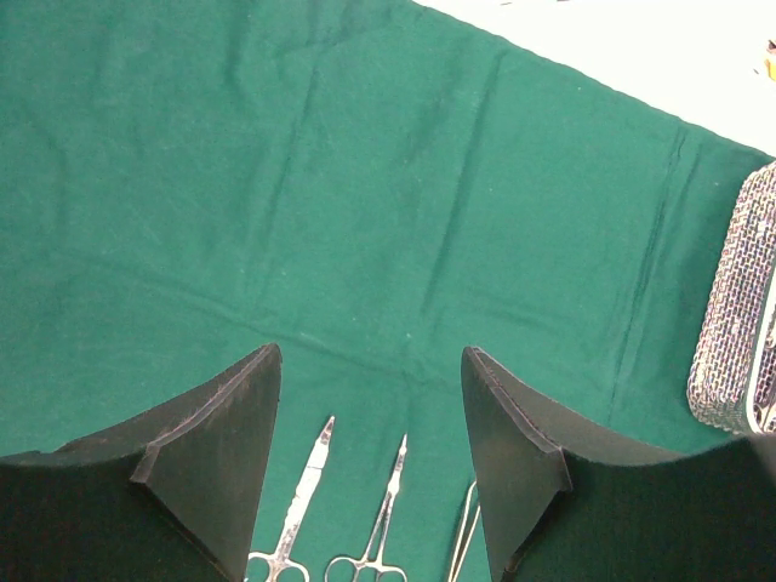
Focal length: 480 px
Operator: Right or left: which way to slide the gripper toward the scissors at [365, 563]?
Robot: Left.
Operator: What's the z-distance of the scissors at [365, 563] from the camera?
Robot: Roughly 13.9 inches.
